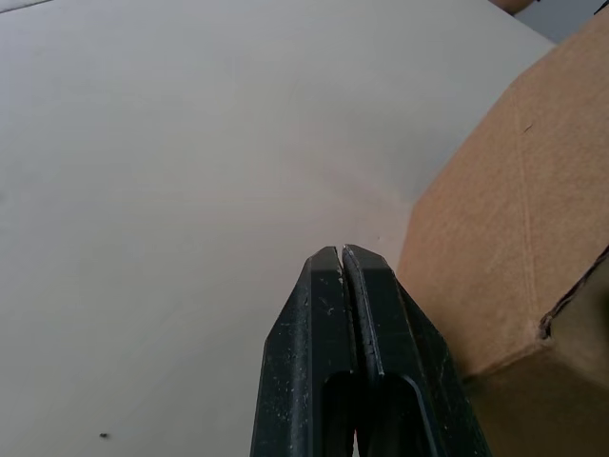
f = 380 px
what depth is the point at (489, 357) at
approximately 6.4 centimetres
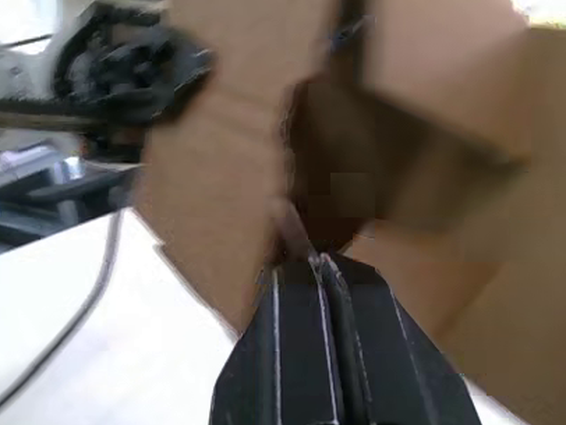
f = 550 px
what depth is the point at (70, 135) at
approximately 21.3 centimetres
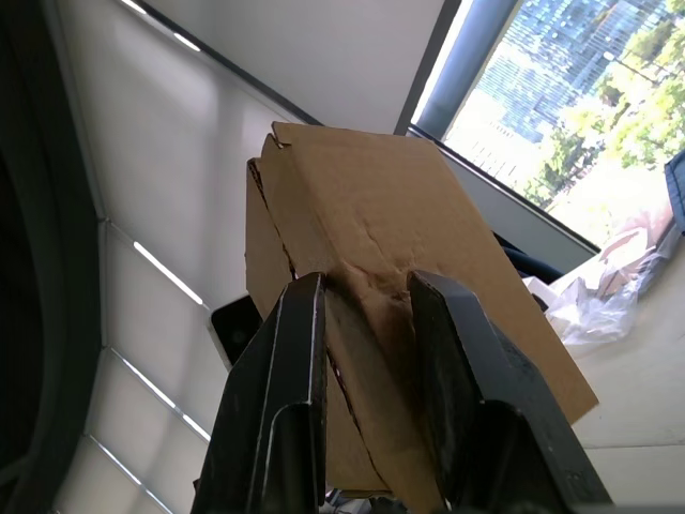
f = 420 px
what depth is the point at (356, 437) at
approximately 10.1 centimetres
